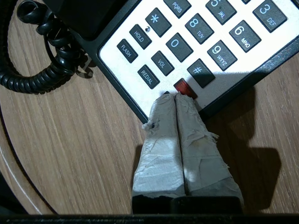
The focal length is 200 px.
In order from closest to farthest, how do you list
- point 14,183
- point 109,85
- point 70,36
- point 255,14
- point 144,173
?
point 144,173, point 255,14, point 70,36, point 109,85, point 14,183

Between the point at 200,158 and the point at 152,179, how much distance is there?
0.02 metres

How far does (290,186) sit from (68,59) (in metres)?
0.19

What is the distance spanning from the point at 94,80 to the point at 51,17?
5.8 cm

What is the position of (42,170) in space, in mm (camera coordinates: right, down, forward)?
(-106, 58, 201)

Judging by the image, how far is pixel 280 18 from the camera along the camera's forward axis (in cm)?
9.8

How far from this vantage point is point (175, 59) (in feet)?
0.40

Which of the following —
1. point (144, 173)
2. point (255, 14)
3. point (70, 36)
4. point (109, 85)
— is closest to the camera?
point (144, 173)

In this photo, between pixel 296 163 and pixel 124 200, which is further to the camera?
pixel 124 200

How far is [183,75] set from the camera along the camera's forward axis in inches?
4.77

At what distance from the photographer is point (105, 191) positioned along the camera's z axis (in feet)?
0.61

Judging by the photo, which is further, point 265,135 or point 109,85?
point 109,85

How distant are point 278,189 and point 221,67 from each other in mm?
108

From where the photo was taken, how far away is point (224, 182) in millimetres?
73

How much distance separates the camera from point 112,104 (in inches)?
6.85

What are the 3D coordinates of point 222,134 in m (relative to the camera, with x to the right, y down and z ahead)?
(0.057, 0.018, 0.155)

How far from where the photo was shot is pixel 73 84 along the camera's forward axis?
0.594ft

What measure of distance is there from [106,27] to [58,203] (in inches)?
6.80

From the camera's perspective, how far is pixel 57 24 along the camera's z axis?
13.3 centimetres

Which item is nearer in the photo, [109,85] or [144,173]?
[144,173]

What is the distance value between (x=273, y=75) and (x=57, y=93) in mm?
179

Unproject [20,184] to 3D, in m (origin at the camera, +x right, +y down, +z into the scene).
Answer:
(-0.129, 0.073, 0.203)

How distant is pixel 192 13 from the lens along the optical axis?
0.369 ft
